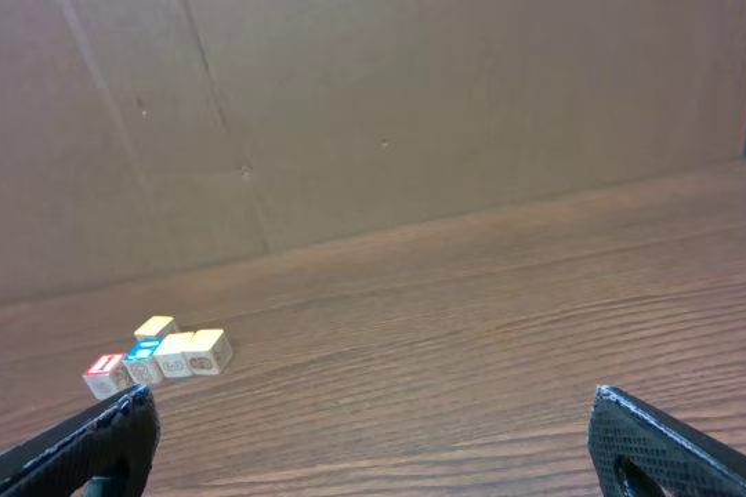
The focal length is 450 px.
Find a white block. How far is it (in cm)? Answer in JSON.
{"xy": [170, 351], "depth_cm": 41.6}
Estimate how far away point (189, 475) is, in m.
0.320
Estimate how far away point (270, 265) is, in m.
0.614
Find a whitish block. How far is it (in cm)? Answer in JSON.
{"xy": [105, 377], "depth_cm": 40.8}
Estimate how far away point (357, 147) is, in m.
0.584
